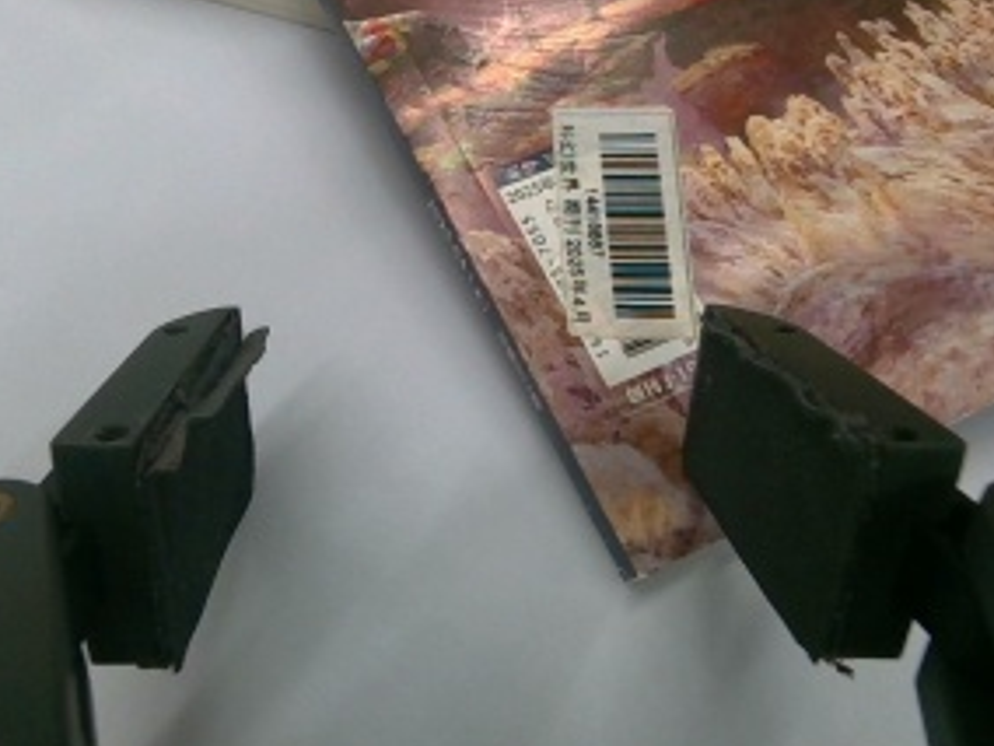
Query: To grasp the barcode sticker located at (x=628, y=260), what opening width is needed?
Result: 0.017 m.
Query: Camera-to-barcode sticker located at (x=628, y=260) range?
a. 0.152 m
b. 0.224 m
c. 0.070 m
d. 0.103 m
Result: d
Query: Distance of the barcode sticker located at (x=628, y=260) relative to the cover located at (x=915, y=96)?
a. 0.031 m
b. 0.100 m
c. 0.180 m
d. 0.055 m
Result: d
